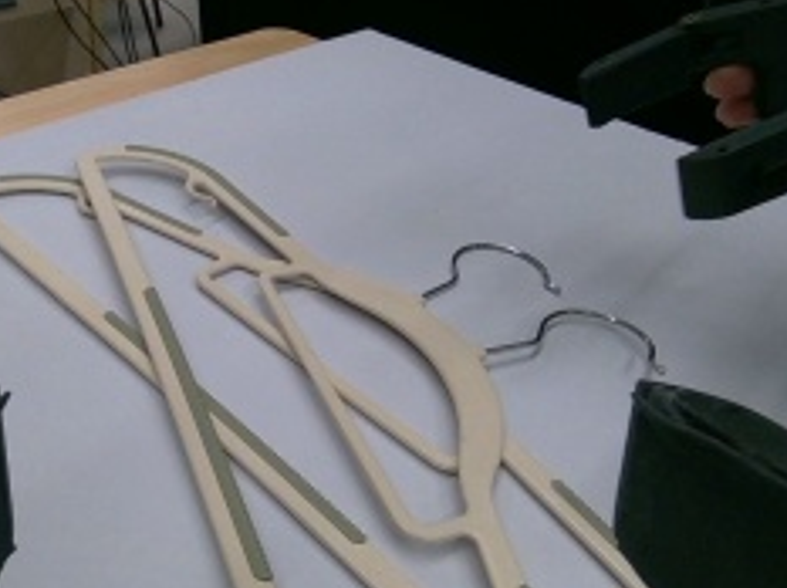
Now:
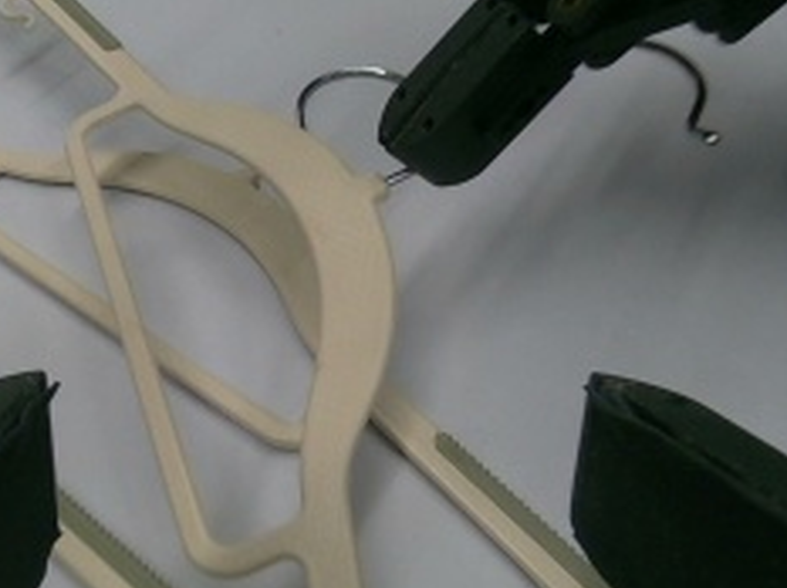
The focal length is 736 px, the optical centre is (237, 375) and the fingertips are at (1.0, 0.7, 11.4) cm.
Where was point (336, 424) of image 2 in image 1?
[479, 461]
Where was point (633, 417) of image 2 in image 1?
[686, 426]
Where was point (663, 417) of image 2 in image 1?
[720, 427]
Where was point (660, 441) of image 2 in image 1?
[719, 451]
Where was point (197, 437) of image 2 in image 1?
[385, 453]
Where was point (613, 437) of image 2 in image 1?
[663, 445]
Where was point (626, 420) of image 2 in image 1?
[679, 429]
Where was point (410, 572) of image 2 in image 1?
[533, 560]
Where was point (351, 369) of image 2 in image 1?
[483, 430]
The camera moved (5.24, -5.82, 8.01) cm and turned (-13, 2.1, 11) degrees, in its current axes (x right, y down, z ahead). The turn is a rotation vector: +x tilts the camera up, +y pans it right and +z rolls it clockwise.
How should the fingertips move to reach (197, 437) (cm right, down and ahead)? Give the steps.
Match in image 1: (385, 453)
Lens distortion: small
Corrected for the turn = (385, 453) rotated by (13, -2.1, -11) degrees = (354, 259)
Disparity in y = 259 − 437 = -178 px
Pixels from centre = 259 − 375 = -116 px
Depth = (focal length × move down − pixels from centre × move ahead) ÷ disparity = (736 × (-5.82) − (-116) × 8.01) ÷ (-178) = (-4283.52 − (-929.16)) ÷ (-178) = -3354.36 ÷ (-178) = 18.8 cm
Right of the camera = (x − centre x) × depth ÷ focal length = (197 − 237) × 18.8 ÷ 736 = -1.0 cm
Down from the camera = (y − centre y) × depth ÷ focal length = (437 − 375) × 18.8 ÷ 736 = 1.6 cm
Offset = (right, down, depth) − fingertips = (-1.0, 1.6, 18.8) − (1.0, 0.7, 11.4) = (-2.0, 0.9, 7.4) cm
Between the fingers? no
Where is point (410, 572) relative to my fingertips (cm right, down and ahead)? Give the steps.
Match in image 1: (533, 560)
Lens distortion: small
Corrected for the turn = (533, 560) rotated by (13, -2.1, -11) degrees = (509, 334)
Disparity in y = 334 − 572 = -238 px
Pixels from centre = 334 − 375 = -41 px
Depth = (focal length × move down − pixels from centre × move ahead) ÷ disparity = (736 × (-5.82) − (-41) × 8.01) ÷ (-238) = (-4283.52 − (-328.41)) ÷ (-238) = -3955.11 ÷ (-238) = 16.6 cm
Right of the camera = (x − centre x) × depth ÷ focal length = (410 − 237) × 16.6 ÷ 736 = 3.9 cm
Down from the camera = (y − centre y) × depth ÷ focal length = (572 − 375) × 16.6 ÷ 736 = 4.4 cm
Offset = (right, down, depth) − fingertips = (3.9, 4.4, 16.6) − (1.0, 0.7, 11.4) = (2.9, 3.7, 5.2) cm
Between the fingers? no
